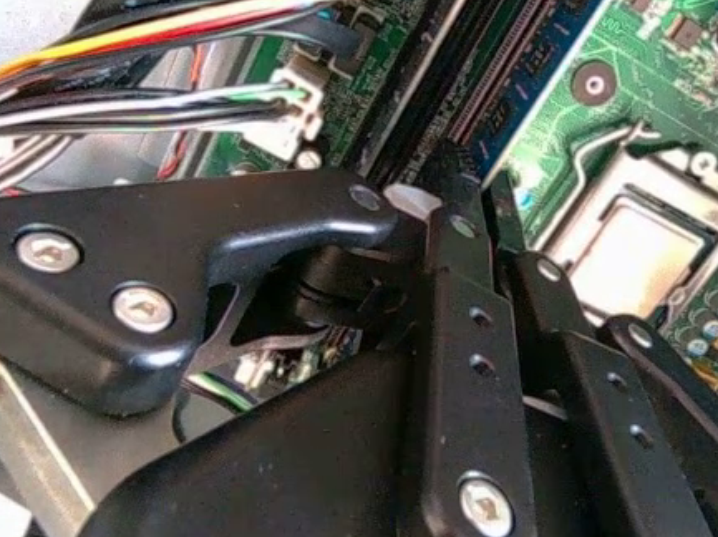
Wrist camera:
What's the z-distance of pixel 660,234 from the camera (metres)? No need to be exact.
Approx. 0.18 m.
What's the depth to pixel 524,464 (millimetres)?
Approx. 75 mm.
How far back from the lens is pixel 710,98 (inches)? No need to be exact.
Approx. 7 in.
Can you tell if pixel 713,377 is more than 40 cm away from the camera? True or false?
False.
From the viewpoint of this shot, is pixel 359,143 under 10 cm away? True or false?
False.
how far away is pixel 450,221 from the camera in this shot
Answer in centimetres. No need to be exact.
Approx. 13 cm.
